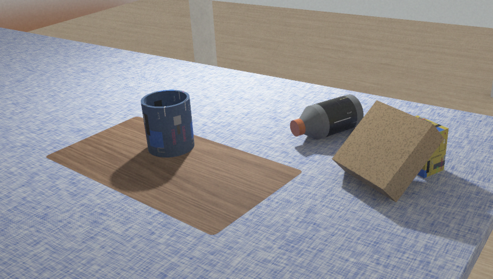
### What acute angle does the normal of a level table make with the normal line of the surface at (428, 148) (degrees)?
Roughly 90 degrees.

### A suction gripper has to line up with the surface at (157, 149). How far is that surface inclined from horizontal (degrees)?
Roughly 89 degrees.

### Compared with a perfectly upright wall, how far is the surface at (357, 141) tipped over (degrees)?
Roughly 49 degrees.

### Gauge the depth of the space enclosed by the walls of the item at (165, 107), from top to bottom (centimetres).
Roughly 9 centimetres.

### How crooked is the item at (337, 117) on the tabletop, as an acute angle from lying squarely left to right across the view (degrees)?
Roughly 30 degrees.

